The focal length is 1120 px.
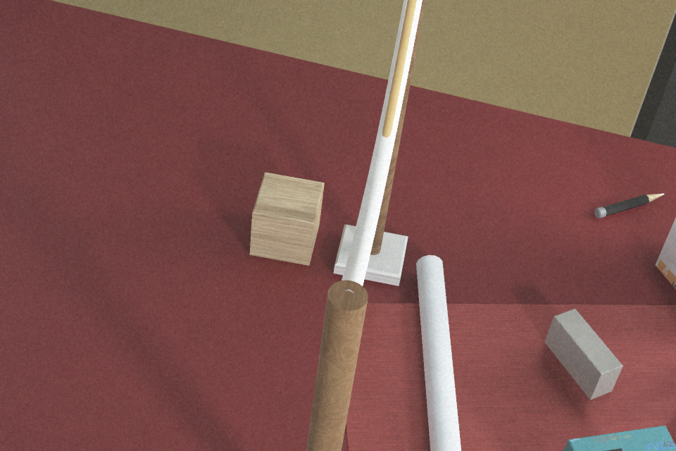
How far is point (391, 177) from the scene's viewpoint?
0.976 metres

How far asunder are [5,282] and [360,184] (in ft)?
1.178

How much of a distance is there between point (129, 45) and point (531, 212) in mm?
487

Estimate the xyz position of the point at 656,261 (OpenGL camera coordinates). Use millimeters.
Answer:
(308, -35, -1086)

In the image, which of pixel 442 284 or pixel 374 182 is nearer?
pixel 374 182

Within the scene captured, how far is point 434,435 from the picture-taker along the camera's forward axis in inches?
35.37

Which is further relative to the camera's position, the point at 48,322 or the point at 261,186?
the point at 261,186

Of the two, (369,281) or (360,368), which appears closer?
(360,368)

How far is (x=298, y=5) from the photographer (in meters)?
2.956

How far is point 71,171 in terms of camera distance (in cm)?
110.5

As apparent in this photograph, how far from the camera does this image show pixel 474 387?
96.2cm

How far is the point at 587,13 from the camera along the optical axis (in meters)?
3.063

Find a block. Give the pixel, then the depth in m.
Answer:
(583, 354), 0.955 m

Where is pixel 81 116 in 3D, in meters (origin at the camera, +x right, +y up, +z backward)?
(-0.267, 0.113, -1.165)

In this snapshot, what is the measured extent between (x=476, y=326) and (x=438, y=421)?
0.134 meters

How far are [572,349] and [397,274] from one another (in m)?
0.171

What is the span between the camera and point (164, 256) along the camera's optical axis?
103.6cm

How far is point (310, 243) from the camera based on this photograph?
102.4 cm
